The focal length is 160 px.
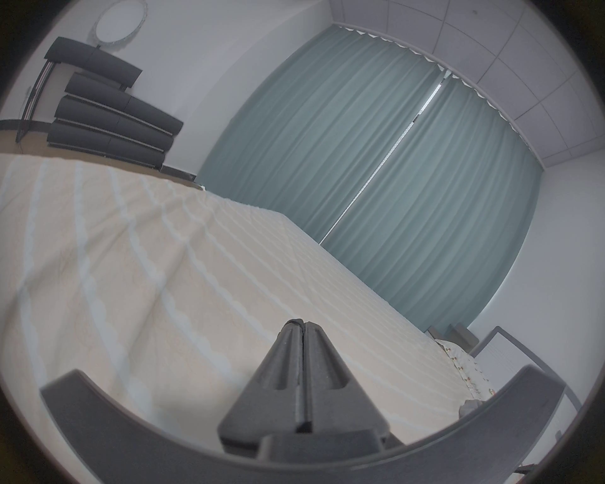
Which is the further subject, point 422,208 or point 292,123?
point 292,123

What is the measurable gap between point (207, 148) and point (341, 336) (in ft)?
7.050

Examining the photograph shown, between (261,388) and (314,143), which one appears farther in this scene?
(314,143)

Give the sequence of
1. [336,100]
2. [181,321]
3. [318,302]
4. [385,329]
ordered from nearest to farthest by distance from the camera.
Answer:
1. [181,321]
2. [318,302]
3. [385,329]
4. [336,100]

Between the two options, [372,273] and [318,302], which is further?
[372,273]

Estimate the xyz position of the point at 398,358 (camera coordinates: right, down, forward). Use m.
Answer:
(0.272, 0.328, 0.354)

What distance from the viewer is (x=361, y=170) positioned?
123.4cm

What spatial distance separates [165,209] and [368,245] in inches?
51.06

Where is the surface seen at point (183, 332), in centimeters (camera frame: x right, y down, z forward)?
(-11.3, 8.7, 12.2)

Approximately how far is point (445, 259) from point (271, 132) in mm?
1977

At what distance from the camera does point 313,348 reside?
0.069 meters

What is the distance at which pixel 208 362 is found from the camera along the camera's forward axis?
116 millimetres

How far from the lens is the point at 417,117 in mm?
1046

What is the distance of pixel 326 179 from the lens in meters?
1.317

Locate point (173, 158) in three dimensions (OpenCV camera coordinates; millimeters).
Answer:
(-1365, -881, 1341)

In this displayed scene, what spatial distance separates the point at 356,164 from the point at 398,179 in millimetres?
366

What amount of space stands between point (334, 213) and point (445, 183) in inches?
39.69

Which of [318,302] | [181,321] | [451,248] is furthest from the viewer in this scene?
[451,248]

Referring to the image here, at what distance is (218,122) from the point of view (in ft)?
4.699

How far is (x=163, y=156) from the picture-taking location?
4.016 ft

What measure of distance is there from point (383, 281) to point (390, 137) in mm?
1232

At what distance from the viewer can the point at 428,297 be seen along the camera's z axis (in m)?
1.150

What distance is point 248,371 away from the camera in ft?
0.438
